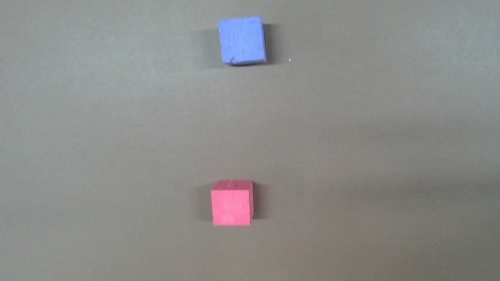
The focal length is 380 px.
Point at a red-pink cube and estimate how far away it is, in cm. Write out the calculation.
Position in the image: (232, 195)
Edges: (232, 181), (232, 225)
Size in the image = 225 − 181 = 44 px
Physical size ≈ 7.2 cm
Distance = focal length × physical size ÷ size in the image = 380 × 7.2 ÷ 44 = 62.2 cm
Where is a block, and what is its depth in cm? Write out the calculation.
Position in the image: (243, 47)
Edges: (239, 17), (245, 64)
Size in the image = √((245 − 239)² + (64 − 17)²) = 47 px
Physical size ≈ 6.4 cm
Distance = focal length × physical size ÷ size in the image = 380 × 6.4 ÷ 47 = 51.7 cm
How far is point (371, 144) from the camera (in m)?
0.632
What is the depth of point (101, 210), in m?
0.677
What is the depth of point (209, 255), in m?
0.691
